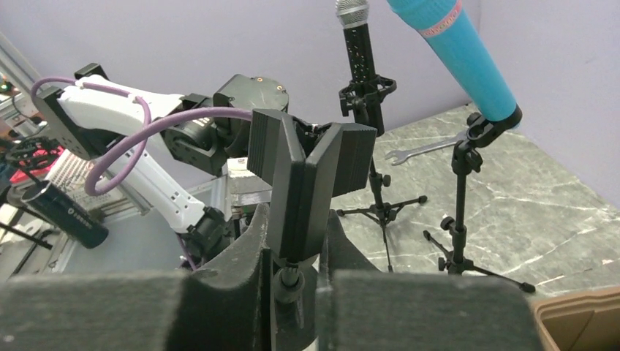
The arm's lateral step to align the jaws with the clip stand at (483, 131) is 18.1 cm right.
The distance from the camera to the clip stand at (483, 131) is 33.0 cm.
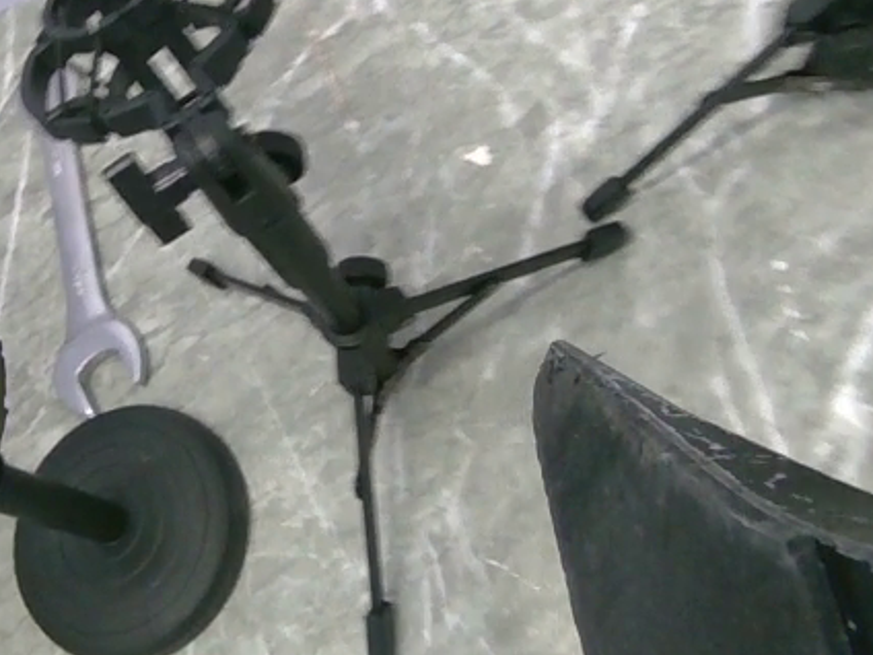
The arm's lateral step to align the jaws with the tripod stand at (847, 13) is 19.8 cm right.
The distance from the camera to the tripod stand at (847, 13) is 31.7 cm.
